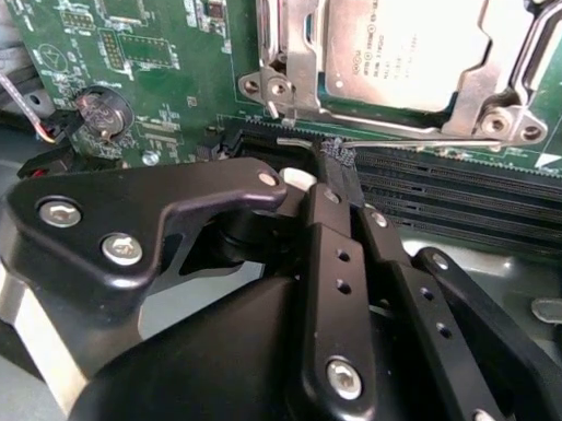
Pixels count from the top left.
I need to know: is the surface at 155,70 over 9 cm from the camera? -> yes
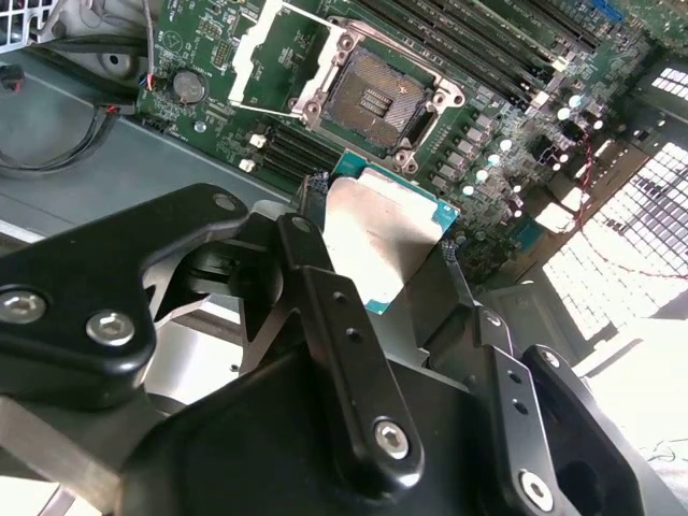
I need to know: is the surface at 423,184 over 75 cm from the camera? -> no
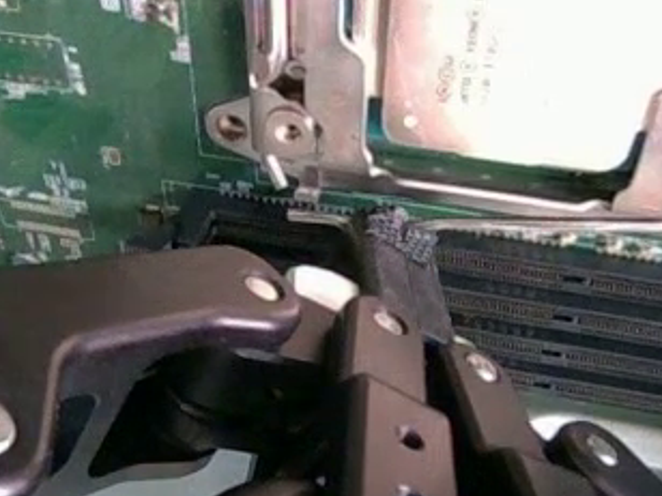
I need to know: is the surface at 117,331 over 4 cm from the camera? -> yes
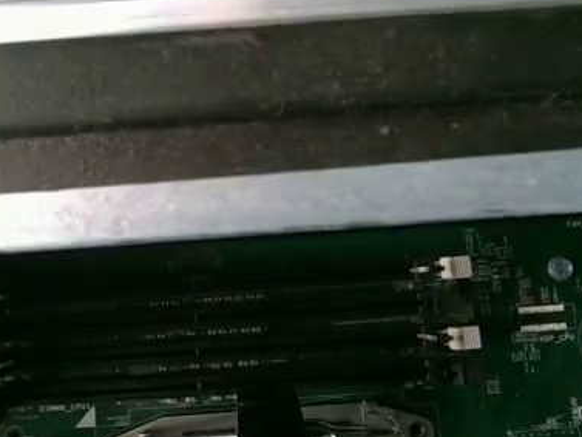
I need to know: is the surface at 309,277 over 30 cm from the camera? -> no
